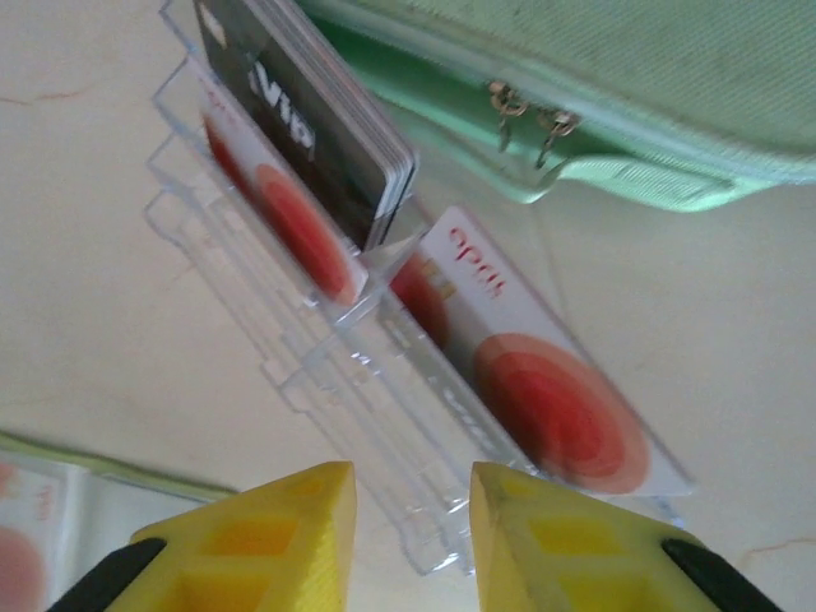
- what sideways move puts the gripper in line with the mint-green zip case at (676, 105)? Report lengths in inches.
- 2.8 in to the right.
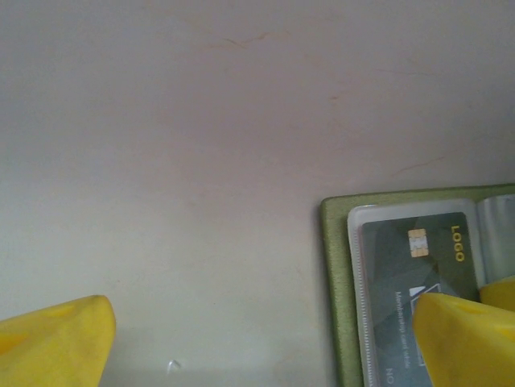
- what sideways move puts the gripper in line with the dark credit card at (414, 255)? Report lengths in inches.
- 2.5 in to the right.
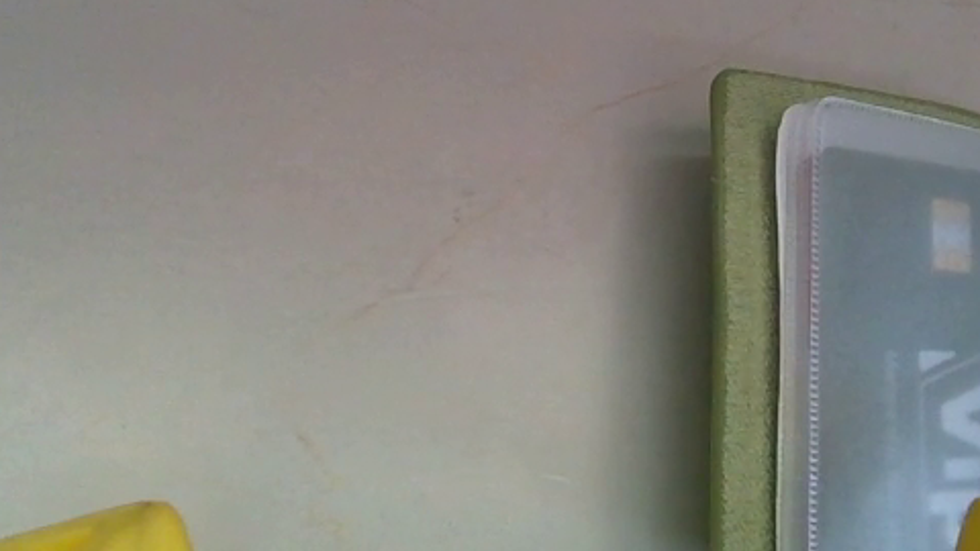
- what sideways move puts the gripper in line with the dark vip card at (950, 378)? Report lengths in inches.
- 2.2 in to the right.
